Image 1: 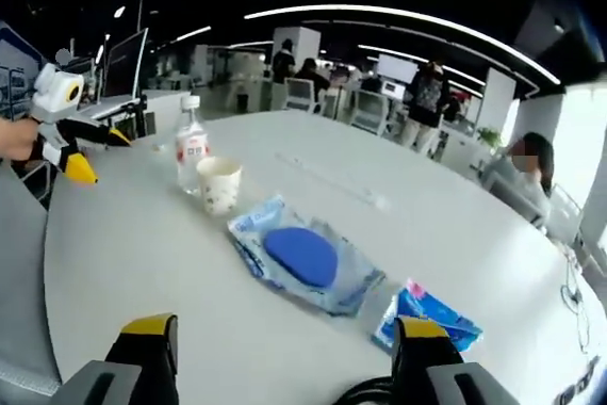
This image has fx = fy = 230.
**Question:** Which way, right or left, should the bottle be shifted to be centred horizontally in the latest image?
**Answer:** Right.

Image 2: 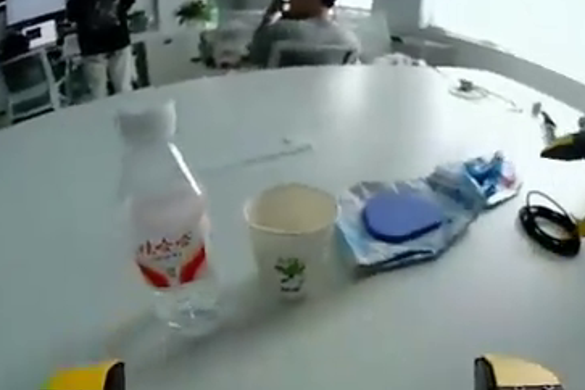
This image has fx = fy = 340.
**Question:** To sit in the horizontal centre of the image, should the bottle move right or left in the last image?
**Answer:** Right.

